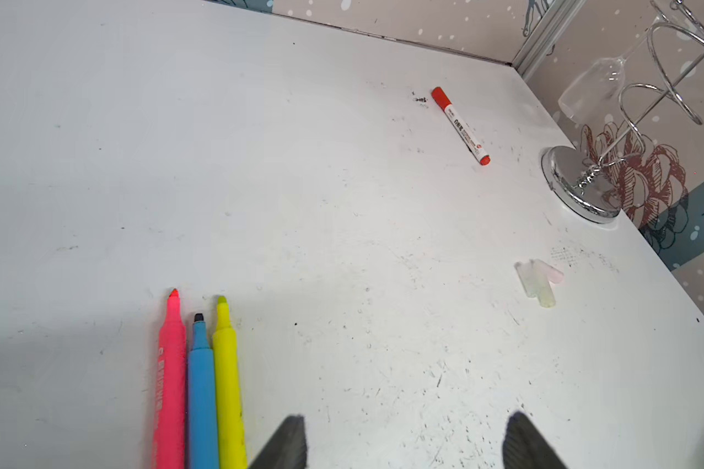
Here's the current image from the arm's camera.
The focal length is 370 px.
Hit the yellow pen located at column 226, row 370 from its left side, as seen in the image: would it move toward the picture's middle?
yes

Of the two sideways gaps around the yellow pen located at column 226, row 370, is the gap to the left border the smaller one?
yes

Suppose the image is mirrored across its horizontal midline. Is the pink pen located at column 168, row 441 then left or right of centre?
left

